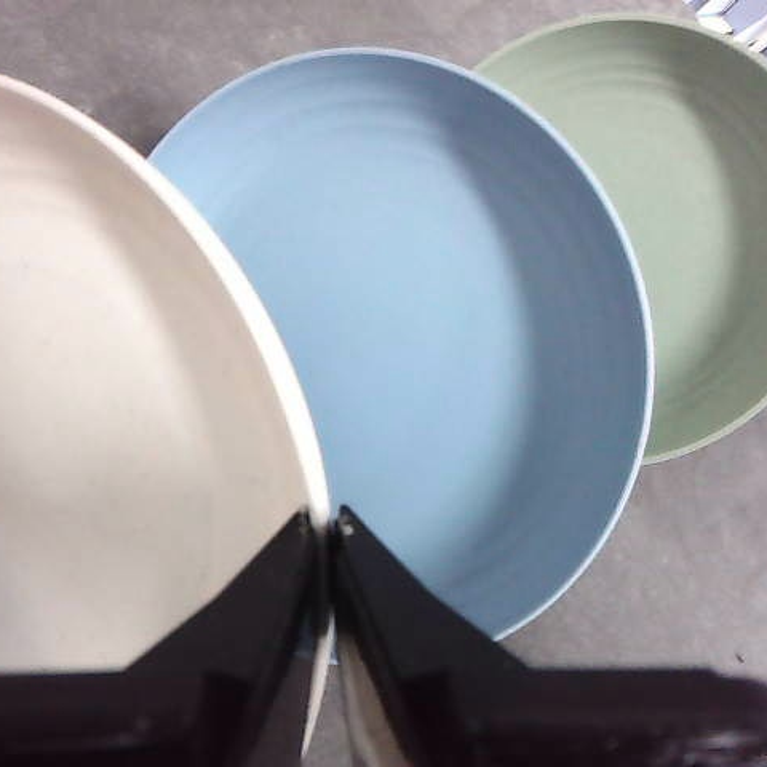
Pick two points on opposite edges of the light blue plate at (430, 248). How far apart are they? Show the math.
True span ≈ 18.0 cm
Edge pixels: (313, 53), (583, 566)
Apparent span = sqrt((583 - 313)^2 + (566 - 53)^2) = 580 px
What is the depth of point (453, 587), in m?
0.24
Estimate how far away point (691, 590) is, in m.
0.42
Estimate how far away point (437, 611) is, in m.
0.09
